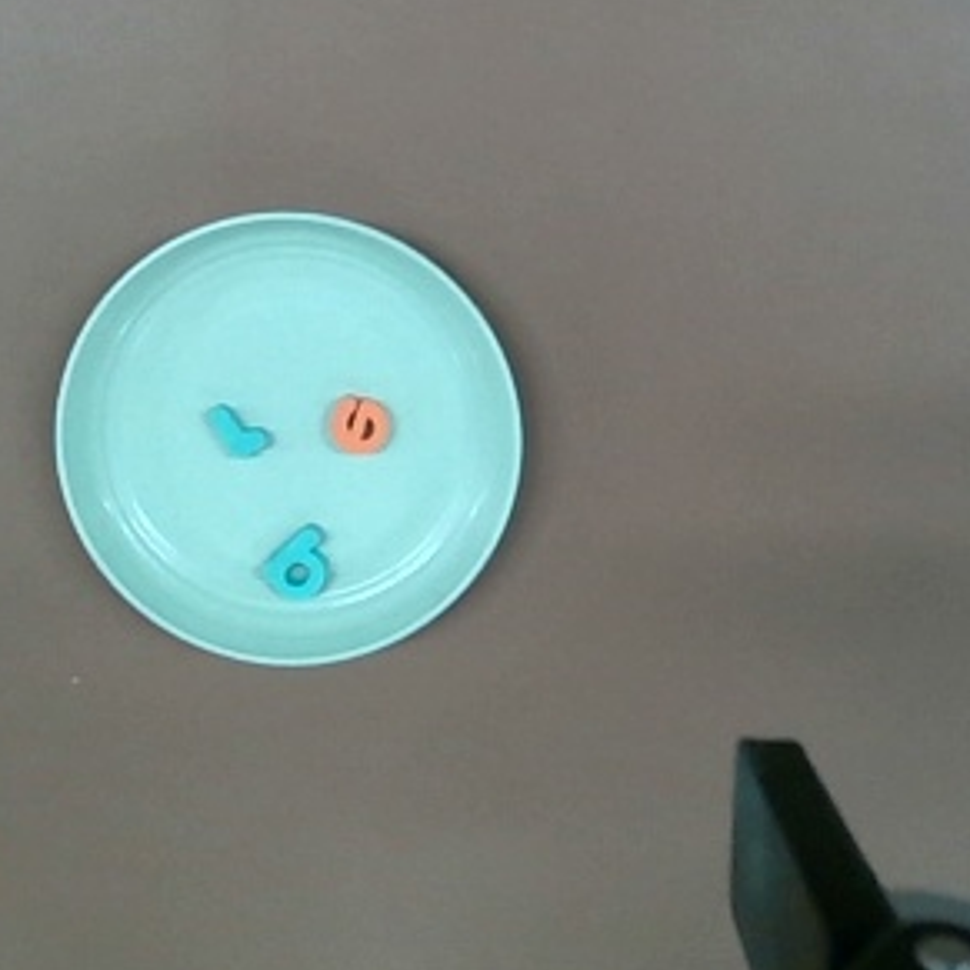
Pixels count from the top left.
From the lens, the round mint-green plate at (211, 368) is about 56.4 cm away.
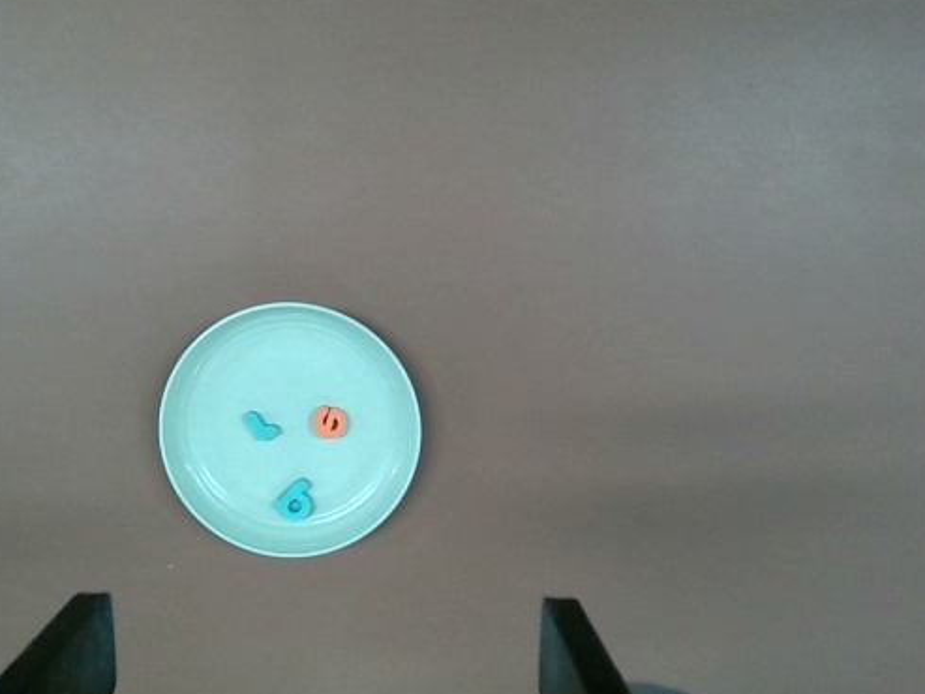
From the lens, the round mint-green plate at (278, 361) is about 56.2 cm away.
